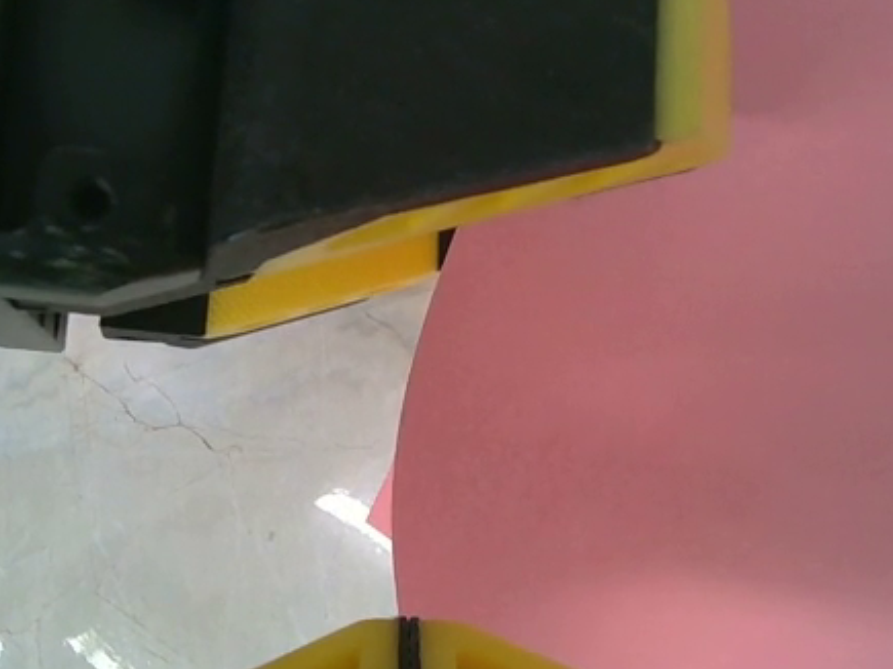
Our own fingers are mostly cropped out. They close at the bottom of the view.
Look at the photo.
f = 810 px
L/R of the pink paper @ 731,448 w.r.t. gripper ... right
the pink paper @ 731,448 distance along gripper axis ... 0.05 m
